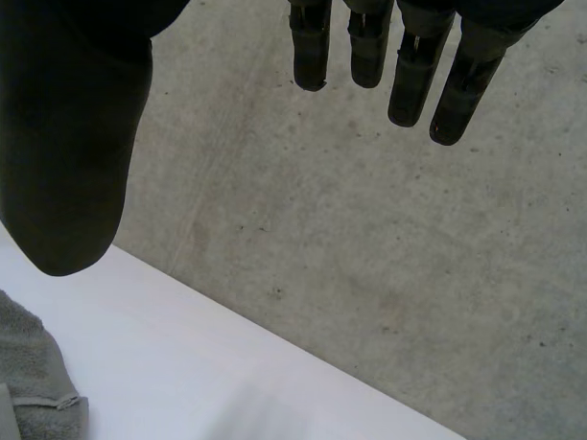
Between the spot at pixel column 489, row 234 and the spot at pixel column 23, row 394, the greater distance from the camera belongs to the spot at pixel column 489, row 234.
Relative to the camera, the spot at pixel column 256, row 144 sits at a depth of 0.677 metres.
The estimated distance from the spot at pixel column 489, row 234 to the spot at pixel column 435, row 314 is 0.163 metres.
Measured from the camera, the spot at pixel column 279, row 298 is 0.702 metres away.
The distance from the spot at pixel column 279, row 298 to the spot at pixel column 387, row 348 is 0.213 metres.
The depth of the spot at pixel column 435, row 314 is 0.649 metres.
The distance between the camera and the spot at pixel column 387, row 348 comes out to 0.672 metres.
